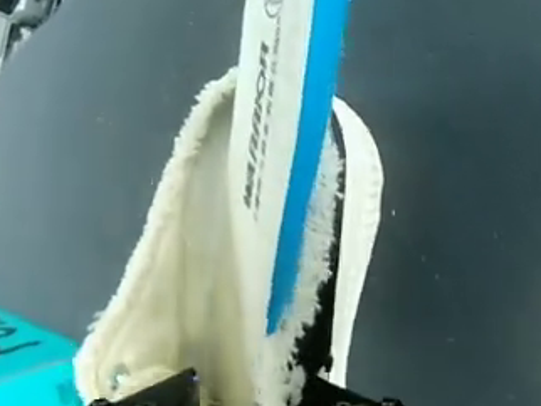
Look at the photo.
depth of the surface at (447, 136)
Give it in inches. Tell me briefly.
The surface at (447, 136) lies at roughly 5.2 inches from the camera.
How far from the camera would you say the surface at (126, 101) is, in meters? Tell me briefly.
From where the picture was taken, the surface at (126, 101) is about 0.231 meters away.
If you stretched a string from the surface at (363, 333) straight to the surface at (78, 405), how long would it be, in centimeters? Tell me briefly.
The distance separating the surface at (363, 333) and the surface at (78, 405) is roughly 25.8 centimeters.
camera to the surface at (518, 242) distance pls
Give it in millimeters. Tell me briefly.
From the viewpoint of this photo, the surface at (518, 242) is 118 millimeters away.
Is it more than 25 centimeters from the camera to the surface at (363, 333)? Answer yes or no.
no
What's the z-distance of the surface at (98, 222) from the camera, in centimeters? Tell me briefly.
From the viewpoint of this photo, the surface at (98, 222) is 24.9 centimeters away.
